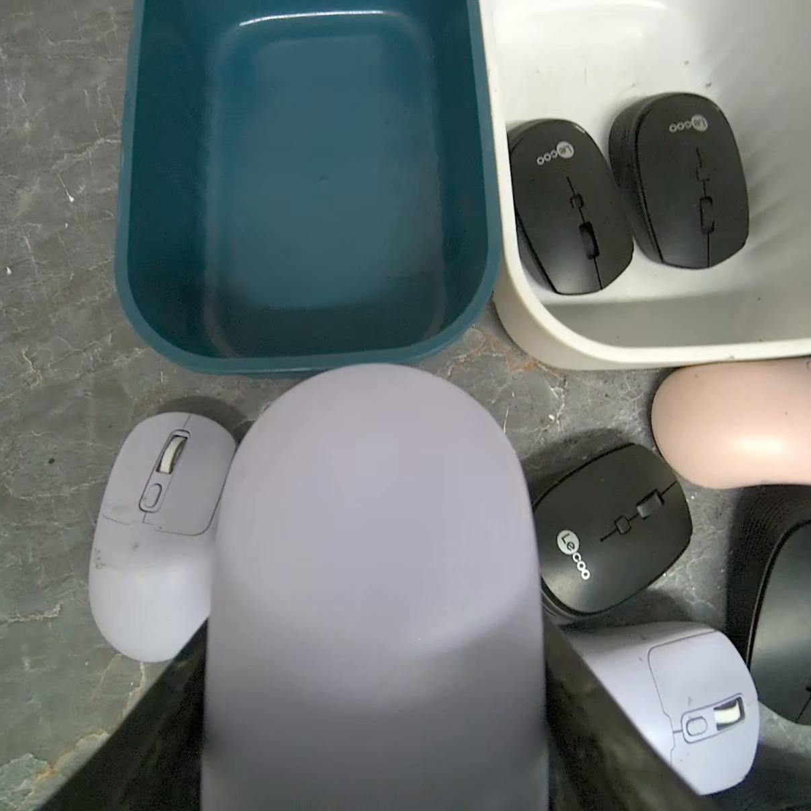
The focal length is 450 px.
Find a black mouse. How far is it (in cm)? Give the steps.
Location: (676, 161)
Opposite edges: (658, 95), (703, 267)
Size in pixels = sqrt((703 - 658)^2 + (267 - 95)^2) = 178 px
Physical size ≈ 9.0 cm
Depth = focal length * physical size / size in pixels = 450 * 9.0 / 178 = 22.8 cm
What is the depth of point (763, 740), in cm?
21.1
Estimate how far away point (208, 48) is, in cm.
27.9
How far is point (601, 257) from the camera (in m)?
0.24
